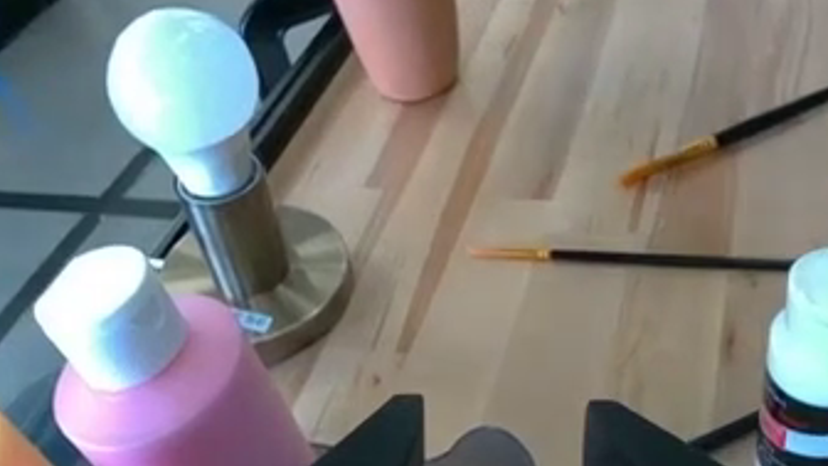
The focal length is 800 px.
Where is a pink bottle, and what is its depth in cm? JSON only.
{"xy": [171, 412], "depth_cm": 18.3}
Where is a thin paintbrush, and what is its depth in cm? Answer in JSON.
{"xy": [767, 119], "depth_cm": 42.1}
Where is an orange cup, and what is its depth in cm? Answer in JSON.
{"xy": [407, 8], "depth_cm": 46.6}
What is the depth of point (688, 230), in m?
0.384
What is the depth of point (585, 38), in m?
0.526
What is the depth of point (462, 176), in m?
0.454
